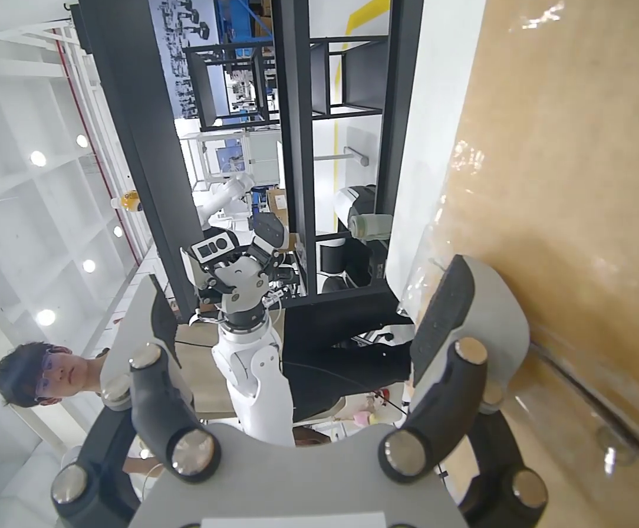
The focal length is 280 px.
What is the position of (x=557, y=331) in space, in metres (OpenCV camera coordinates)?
(0.071, 0.021, 0.085)

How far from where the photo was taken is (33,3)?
216.4 cm

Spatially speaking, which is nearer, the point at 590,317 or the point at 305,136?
the point at 590,317

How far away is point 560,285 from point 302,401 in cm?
81.7

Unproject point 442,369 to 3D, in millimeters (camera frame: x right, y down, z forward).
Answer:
(30, 26, 71)

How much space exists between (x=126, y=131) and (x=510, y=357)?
622mm

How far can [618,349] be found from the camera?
0.069 m

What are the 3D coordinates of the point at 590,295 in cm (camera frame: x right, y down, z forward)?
(7.2, 0.9, 7.4)

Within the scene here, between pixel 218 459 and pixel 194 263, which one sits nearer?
pixel 218 459

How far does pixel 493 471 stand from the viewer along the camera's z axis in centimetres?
6.9

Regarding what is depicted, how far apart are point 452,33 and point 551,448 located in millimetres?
407

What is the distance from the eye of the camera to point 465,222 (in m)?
0.115

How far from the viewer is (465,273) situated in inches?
3.42

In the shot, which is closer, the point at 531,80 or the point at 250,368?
the point at 531,80

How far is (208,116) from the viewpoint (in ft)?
4.275

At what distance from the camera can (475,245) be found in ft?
0.363

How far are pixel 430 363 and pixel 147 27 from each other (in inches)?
33.70

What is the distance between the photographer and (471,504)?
0.066 meters

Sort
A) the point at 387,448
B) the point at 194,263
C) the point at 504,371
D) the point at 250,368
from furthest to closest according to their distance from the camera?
the point at 250,368 > the point at 194,263 > the point at 504,371 > the point at 387,448

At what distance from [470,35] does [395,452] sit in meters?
0.397

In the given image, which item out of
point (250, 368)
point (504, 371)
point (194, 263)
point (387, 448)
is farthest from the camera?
point (250, 368)

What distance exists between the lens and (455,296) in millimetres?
85

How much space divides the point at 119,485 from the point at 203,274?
279 millimetres
